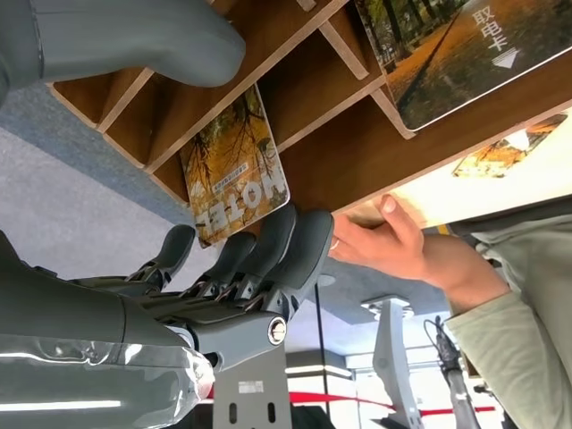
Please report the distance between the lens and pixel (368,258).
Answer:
It's about 46 cm away.
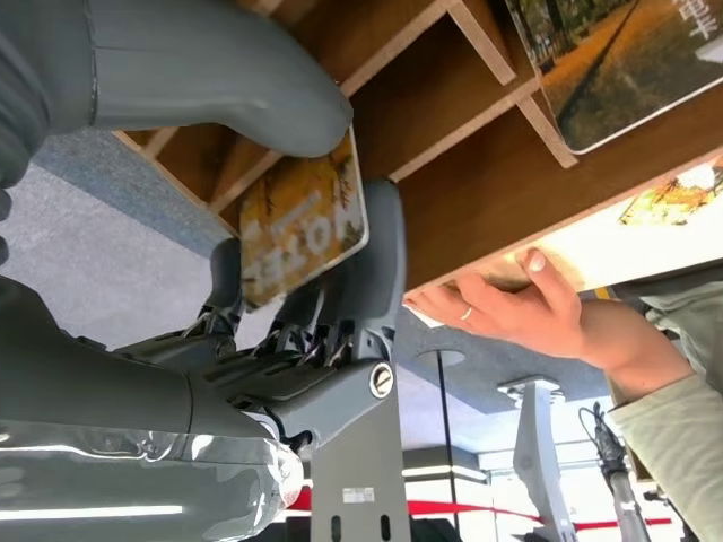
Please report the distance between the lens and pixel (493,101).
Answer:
It's about 11 cm away.
